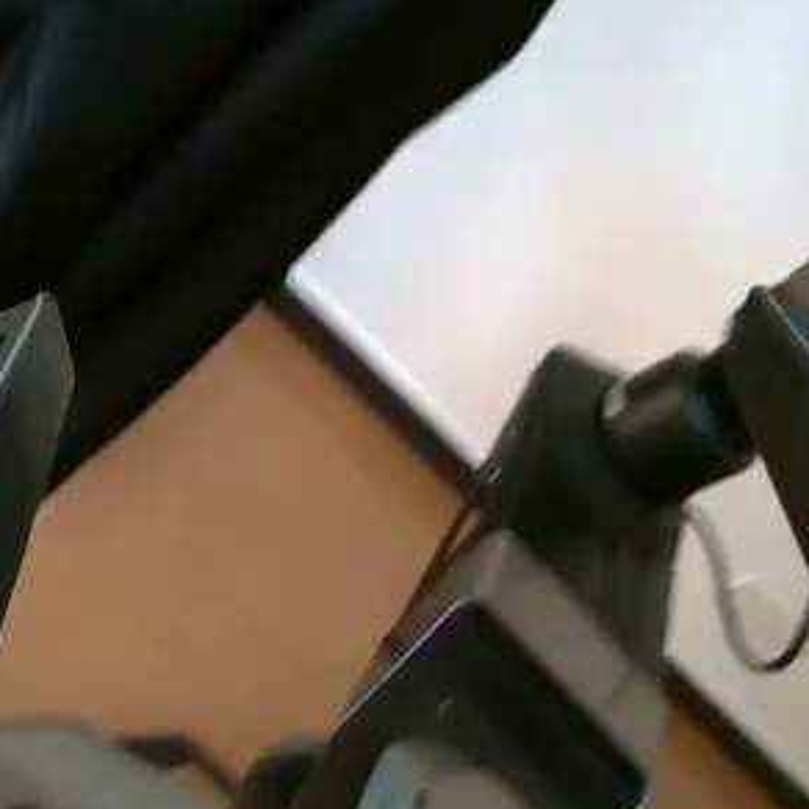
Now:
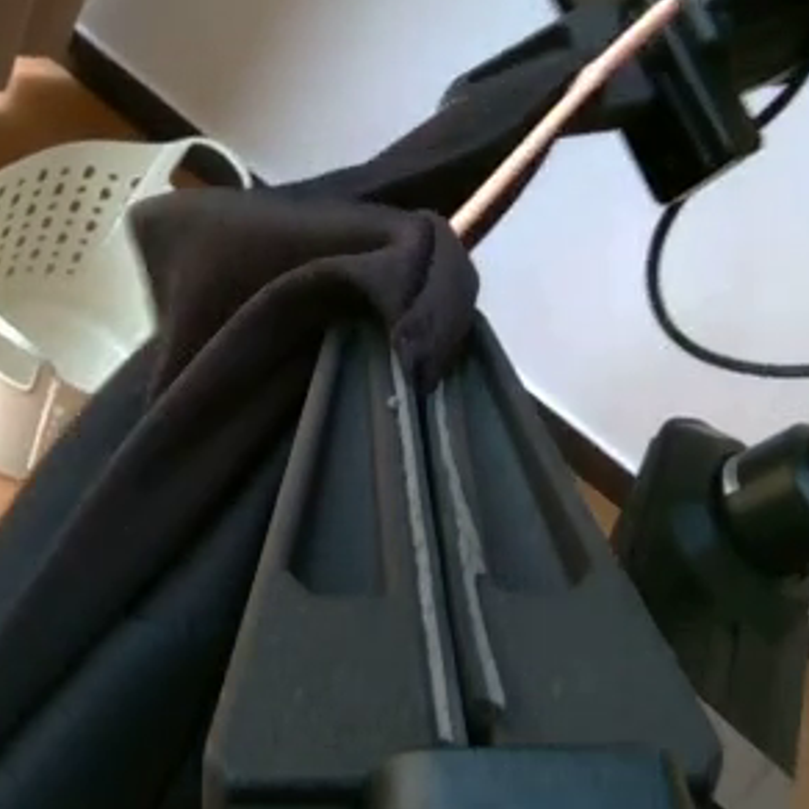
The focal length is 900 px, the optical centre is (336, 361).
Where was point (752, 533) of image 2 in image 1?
[636, 453]
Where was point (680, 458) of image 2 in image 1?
[564, 379]
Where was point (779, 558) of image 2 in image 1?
[658, 485]
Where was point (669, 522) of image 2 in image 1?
[553, 438]
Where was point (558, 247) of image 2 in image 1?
[432, 229]
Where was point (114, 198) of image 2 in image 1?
out of view
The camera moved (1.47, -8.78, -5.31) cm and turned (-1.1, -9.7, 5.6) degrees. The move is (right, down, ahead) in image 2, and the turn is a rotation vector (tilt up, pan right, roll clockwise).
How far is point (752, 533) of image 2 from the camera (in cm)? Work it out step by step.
Match in image 1: (636, 453)
Lens distortion: small
Corrected for the turn = (636, 453) rotated by (1.1, 9.7, -5.6) degrees = (824, 402)
Disparity in y = 402 - 533 = -131 px
Pixels from centre = 402 - 361 = 41 px
Depth = (focal length × move down - pixels from centre × move ahead) / disparity = (900 × (-8.78) - 41 × (-5.31)) / (-131) = (-7902 - (-217.71)) / (-131) = -7684.29 / (-131) = 58.7 cm
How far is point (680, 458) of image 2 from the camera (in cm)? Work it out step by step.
Match in image 1: (564, 379)
Lens distortion: small
Corrected for the turn = (564, 379) rotated by (1.1, 9.7, -5.6) degrees = (735, 331)
Disparity in y = 331 - 458 = -127 px
Pixels from centre = 331 - 361 = -30 px
Depth = (focal length × move down - pixels from centre × move ahead) / disparity = (900 × (-8.78) - (-30) × (-5.31)) / (-127) = (-7902 - 159.3) / (-127) = -8061.3 / (-127) = 63.5 cm
